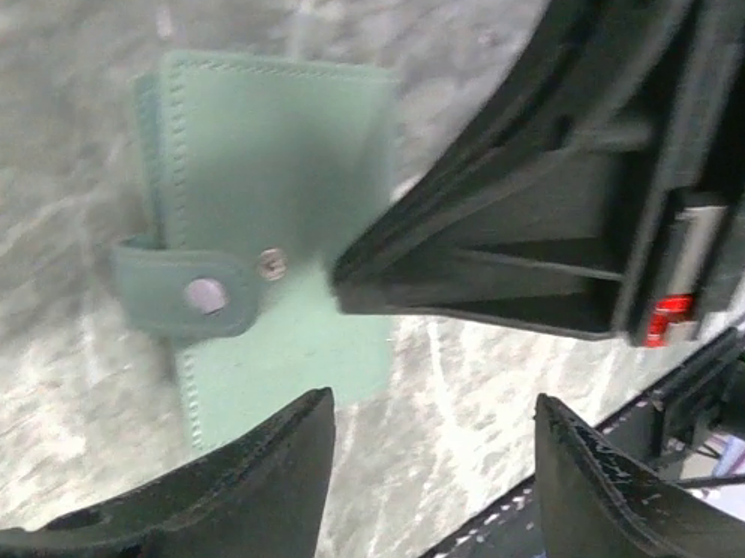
In which lateral direction, left or right, does the short tab strap located at (174, 288) sit relative to the gripper?
Answer:
left
Estimate how much forward motion is left before the fingertips draw even with the short tab strap located at (174, 288). Answer in meters.
Answer:
approx. 0.021 m
